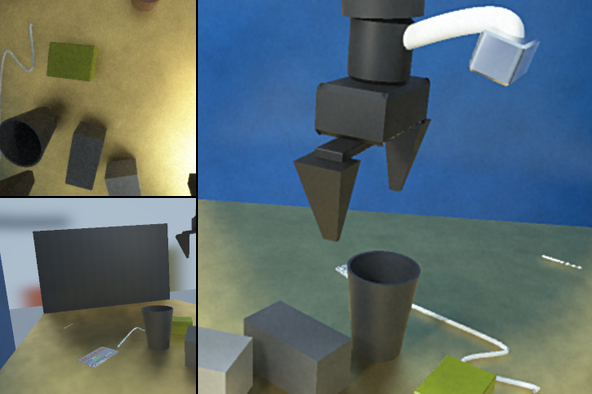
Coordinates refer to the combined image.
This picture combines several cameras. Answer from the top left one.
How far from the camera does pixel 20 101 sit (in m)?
0.342

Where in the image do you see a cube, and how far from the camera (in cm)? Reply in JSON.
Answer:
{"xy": [122, 180], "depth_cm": 29.4}

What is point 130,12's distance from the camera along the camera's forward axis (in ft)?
0.942

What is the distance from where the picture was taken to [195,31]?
11.00 inches

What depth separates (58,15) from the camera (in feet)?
0.989

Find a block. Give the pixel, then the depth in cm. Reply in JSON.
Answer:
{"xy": [85, 155], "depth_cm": 29.2}

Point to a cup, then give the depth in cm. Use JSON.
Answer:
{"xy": [24, 138], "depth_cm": 31.1}

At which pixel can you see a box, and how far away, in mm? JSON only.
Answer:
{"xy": [72, 61], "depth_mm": 277}

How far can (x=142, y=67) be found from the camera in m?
0.304

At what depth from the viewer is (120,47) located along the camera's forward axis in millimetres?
301

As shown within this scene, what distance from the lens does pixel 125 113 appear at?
12.71 inches
